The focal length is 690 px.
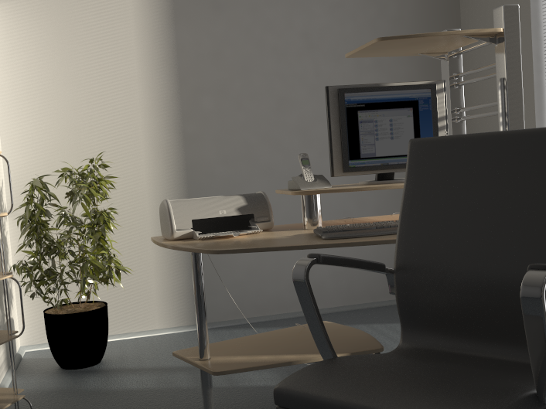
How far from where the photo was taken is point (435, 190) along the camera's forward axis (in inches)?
69.8

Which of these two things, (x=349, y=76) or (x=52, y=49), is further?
(x=349, y=76)

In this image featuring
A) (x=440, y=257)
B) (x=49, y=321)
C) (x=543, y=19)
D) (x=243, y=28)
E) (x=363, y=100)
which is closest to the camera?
(x=440, y=257)

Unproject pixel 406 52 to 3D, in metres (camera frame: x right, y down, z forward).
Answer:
(0.60, -0.68, 3.06)

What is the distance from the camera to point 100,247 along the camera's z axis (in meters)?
3.77

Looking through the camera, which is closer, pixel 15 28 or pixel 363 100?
pixel 363 100

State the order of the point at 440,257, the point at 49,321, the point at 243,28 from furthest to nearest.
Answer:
the point at 243,28
the point at 49,321
the point at 440,257

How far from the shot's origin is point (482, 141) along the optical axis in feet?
5.62

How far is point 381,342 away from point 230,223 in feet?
4.40

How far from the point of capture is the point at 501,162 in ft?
5.47

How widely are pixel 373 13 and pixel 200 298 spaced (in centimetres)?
269

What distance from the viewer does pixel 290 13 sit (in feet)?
14.4

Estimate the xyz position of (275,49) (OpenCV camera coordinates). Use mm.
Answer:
(18, -992, 4381)

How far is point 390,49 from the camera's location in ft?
9.64

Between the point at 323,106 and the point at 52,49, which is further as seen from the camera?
the point at 323,106

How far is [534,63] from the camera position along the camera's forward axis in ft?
12.8

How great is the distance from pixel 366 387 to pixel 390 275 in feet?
1.74

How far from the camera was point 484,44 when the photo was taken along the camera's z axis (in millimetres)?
2872

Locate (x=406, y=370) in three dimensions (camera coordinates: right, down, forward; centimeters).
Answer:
(29, 36, 146)

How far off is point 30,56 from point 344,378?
329 cm

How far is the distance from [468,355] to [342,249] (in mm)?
2865

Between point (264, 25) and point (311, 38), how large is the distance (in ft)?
1.03

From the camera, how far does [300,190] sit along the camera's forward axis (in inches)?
109
